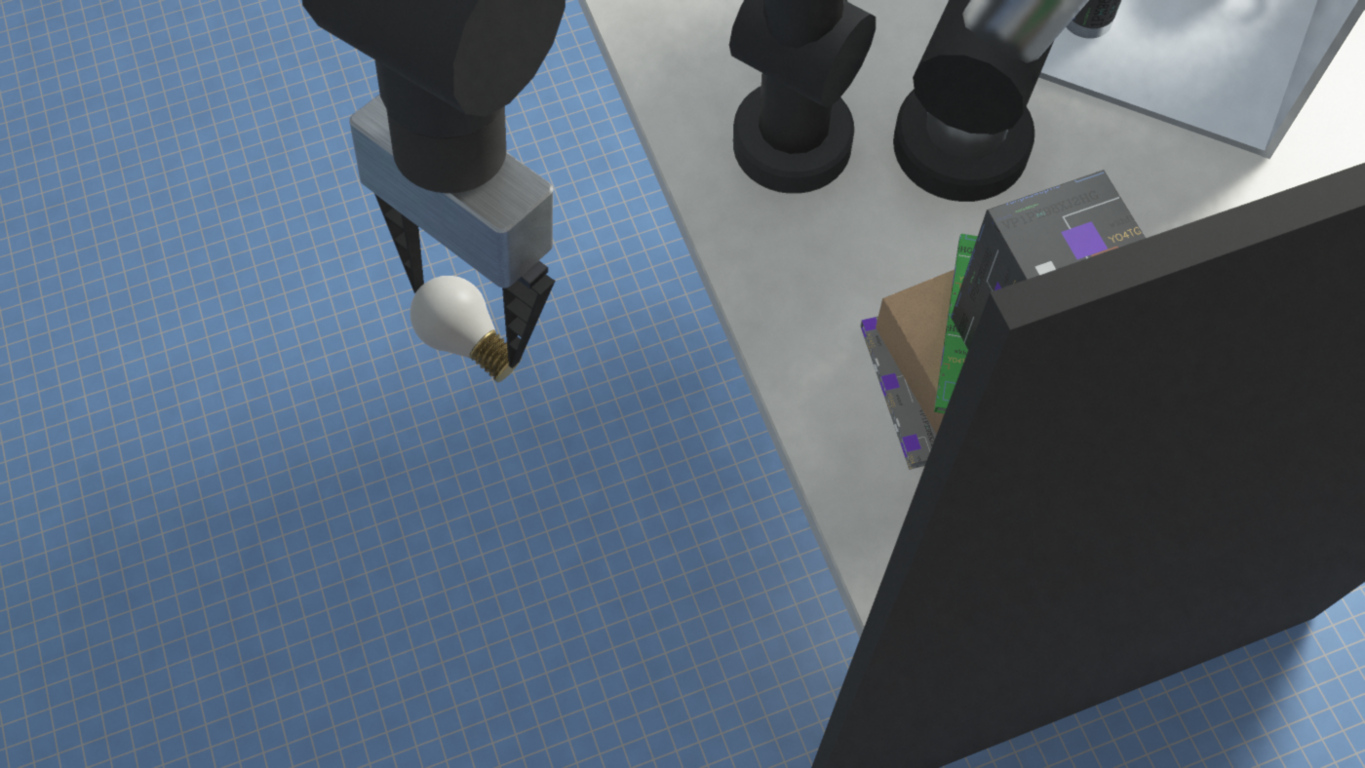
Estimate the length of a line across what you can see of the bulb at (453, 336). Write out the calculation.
Real span ≈ 4.3 cm
Edges: (433, 348), (489, 317)
Span in pixels = sqrt((489 - 433)^2 + (348 - 317)^2) = 64 px
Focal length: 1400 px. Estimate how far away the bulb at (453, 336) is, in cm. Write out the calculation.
Distance from the camera = focal length * real span / span in pixels = 1400 * 4.3 / 64 = 94.1 cm
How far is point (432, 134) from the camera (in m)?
0.729
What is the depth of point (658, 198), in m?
2.338
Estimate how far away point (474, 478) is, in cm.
212.6
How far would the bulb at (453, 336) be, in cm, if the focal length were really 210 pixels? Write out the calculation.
Distance from the camera = focal length * real span / span in pixels = 210 * 4.3 / 64 = 14.1 cm
